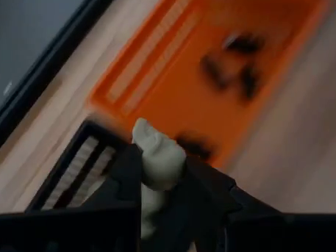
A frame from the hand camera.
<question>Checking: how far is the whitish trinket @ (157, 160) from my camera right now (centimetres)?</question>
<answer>9.5 cm</answer>
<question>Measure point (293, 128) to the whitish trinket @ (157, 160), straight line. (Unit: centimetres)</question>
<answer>14.4 cm</answer>
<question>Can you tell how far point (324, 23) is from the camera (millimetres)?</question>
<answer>217 mm</answer>
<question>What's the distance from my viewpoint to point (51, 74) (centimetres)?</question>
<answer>27.6 cm</answer>
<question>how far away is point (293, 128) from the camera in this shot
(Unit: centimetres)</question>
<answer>19.4 cm</answer>
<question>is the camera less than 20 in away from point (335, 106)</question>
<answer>Yes</answer>
